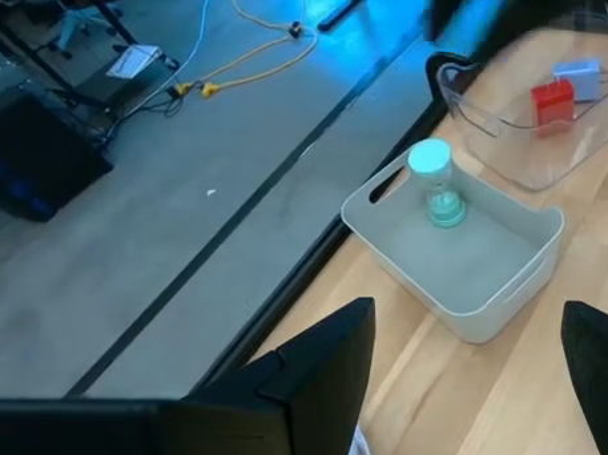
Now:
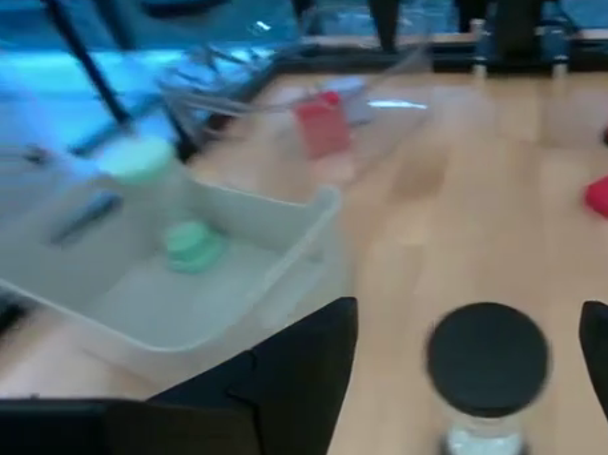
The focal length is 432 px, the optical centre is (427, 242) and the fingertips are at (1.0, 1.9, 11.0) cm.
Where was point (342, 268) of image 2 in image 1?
[552, 258]
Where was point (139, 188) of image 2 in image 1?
[427, 177]
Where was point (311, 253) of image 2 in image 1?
[537, 263]
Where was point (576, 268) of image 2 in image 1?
out of view
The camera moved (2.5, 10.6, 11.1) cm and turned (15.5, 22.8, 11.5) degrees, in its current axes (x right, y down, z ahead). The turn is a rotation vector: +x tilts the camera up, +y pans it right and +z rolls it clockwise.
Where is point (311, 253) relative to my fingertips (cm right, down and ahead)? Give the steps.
Match in image 1: (537, 263)
Lens distortion: small
Corrected for the turn = (537, 263) rotated by (-15.5, -22.8, -11.5) degrees = (378, 378)
Disparity in y = 378 − 253 = 125 px
Pixels from centre = 378 − 242 = 136 px
Depth = (focal length × move down − pixels from centre × move ahead) / disparity = (432 × 10.6 − 136 × 11.1) / 125 = (4579.2 − 1509.6) / 125 = 3069.6 / 125 = 24.6 cm
Right of the camera = (x − centre x) × depth / focal length = (311 − 427) × 24.6 / 432 = -6.6 cm
Down from the camera = (y − centre y) × depth / focal length = (253 − 242) × 24.6 / 432 = 0.6 cm
Offset = (right, down, depth) − fingertips = (-6.6, 0.6, 24.6) − (1.0, 1.9, 11.0) = (-7.6, -1.3, 13.6) cm
Between the fingers? no
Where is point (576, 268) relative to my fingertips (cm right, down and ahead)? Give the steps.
Match in image 1: out of view, so can't triangulate
Depth by eye ≈ 31.9 cm
Right of the camera = (x − centre x) × depth / focal length = (576 − 427) × 31.9 / 432 = 11.0 cm
Down from the camera = (y − centre y) × depth / focal length = (268 − 242) × 31.9 / 432 = 1.9 cm
Offset = (right, down, depth) − fingertips = (11.0, 1.9, 31.9) − (1.0, 1.9, 11.0) = (10.0, 0.0, 20.9) cm
Between the fingers? no
